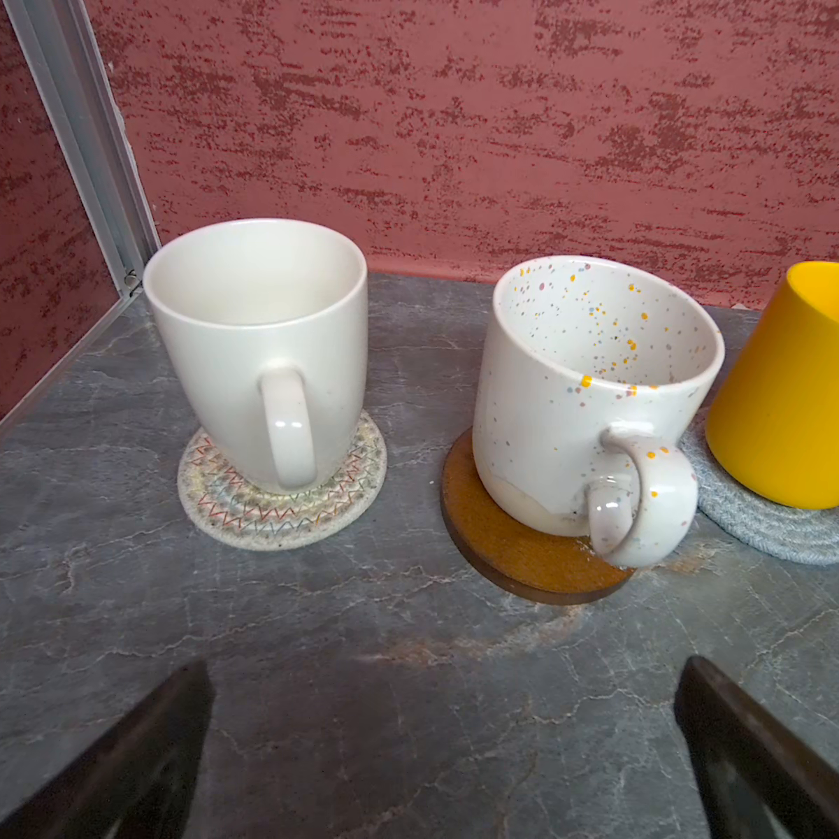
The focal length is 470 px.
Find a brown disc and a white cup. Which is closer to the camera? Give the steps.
Brown disc: pixel (543, 566), depth ~ 21.3 cm
White cup: pixel (604, 347), depth ~ 23.7 cm
Compare the depths: 21.3 < 23.7
Answer: brown disc
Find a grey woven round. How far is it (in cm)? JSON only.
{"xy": [814, 537], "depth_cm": 24.5}
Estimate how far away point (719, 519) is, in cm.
25.1
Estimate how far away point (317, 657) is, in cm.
19.1
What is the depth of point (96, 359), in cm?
30.4
